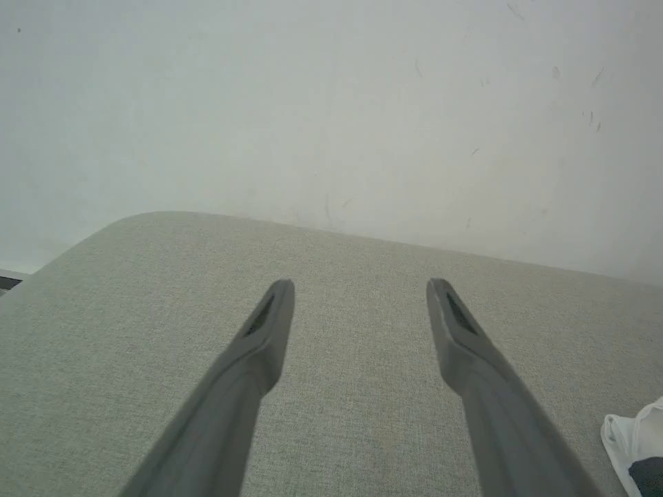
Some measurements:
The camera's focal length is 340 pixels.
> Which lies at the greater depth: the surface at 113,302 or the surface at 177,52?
the surface at 177,52
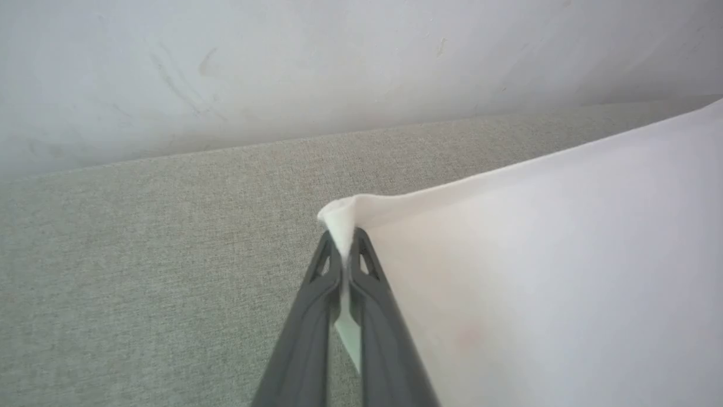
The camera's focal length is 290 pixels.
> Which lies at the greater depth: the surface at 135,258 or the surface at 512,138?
the surface at 512,138
